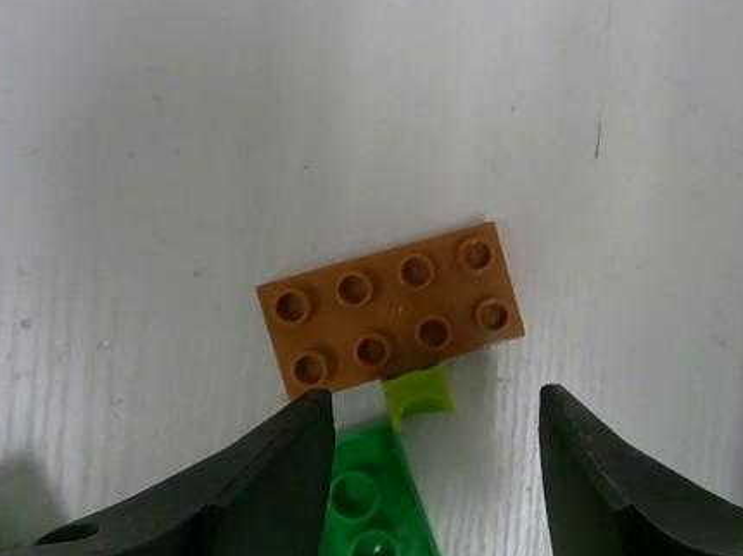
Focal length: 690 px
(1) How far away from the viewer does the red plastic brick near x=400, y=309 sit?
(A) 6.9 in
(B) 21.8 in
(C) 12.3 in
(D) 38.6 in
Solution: (A)
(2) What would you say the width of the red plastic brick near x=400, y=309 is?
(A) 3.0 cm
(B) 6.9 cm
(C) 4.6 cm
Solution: (A)
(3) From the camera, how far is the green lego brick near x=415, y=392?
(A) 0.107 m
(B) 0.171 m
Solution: (B)
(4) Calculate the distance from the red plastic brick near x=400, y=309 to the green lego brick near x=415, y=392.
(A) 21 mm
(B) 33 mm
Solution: (A)
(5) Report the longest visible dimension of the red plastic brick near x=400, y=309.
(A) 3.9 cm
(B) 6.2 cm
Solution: (B)
